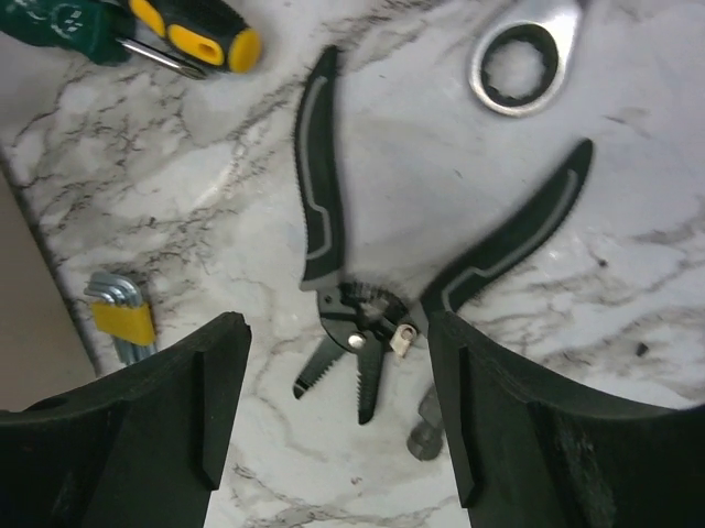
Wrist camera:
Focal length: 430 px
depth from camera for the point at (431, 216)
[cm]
roughly 19.0 cm
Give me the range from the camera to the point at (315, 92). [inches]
roughly 6.9 in
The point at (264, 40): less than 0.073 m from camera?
no
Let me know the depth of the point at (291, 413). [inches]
roughly 9.3 in
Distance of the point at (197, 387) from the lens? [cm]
roughly 10.2 cm
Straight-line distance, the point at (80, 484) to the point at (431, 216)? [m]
roughly 0.158 m
